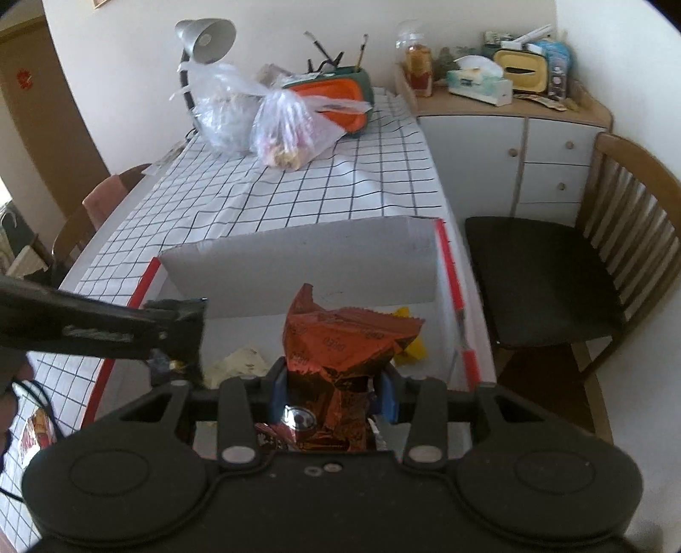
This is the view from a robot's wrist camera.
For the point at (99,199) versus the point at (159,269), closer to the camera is the point at (159,269).
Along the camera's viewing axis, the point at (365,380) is 120mm out.
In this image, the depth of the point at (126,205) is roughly 689mm.
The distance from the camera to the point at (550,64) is 574mm.
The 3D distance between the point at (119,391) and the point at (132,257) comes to 371mm.
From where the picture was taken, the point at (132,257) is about 499mm away.
